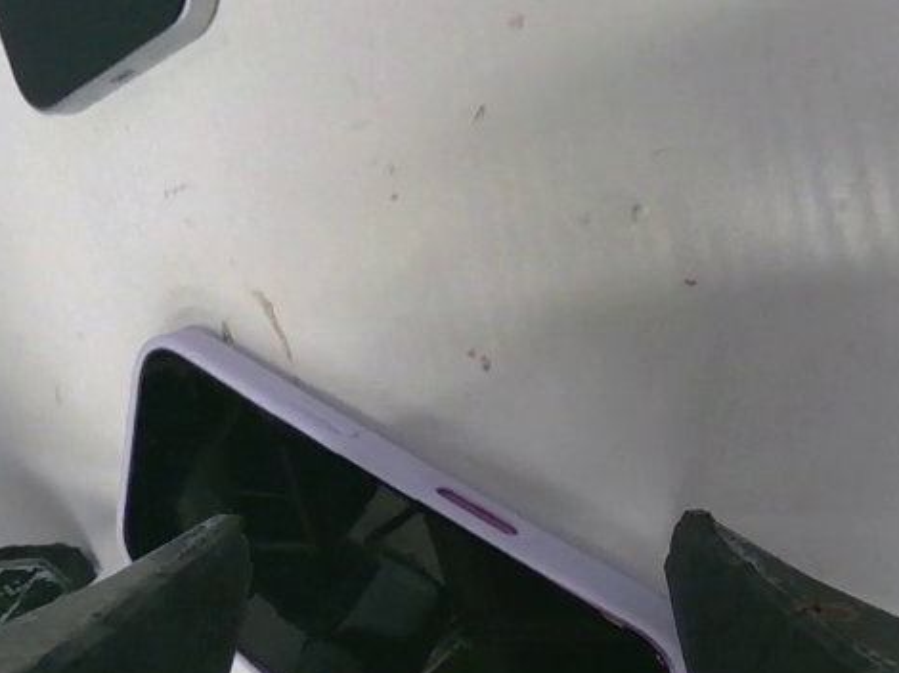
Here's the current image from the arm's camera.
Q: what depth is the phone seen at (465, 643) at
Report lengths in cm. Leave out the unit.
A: 17.7
